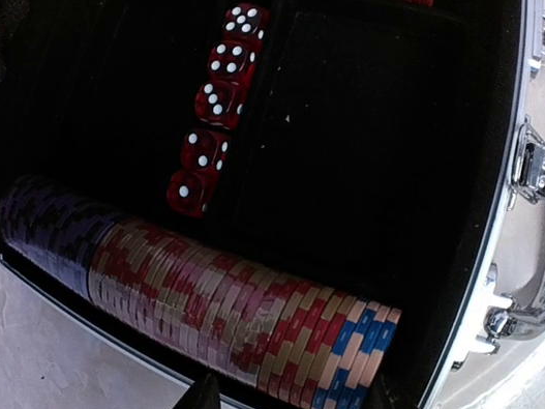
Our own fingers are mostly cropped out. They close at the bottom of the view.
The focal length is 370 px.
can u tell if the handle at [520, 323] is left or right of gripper Right
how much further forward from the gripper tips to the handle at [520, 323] Approx. 0.011 m
